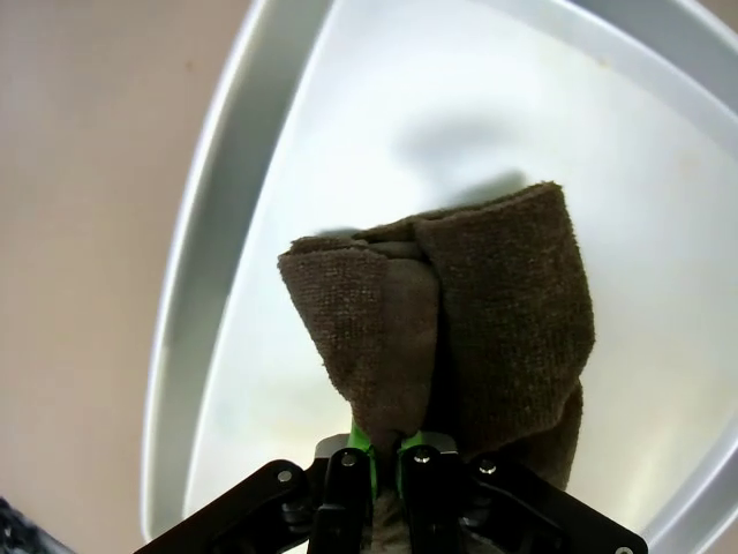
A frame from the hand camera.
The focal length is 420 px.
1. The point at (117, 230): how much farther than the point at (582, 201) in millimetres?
around 25 millimeters
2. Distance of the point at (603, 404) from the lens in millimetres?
around 156 millimeters
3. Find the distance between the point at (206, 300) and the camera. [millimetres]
around 150 millimeters
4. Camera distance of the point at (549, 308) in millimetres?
around 116 millimeters
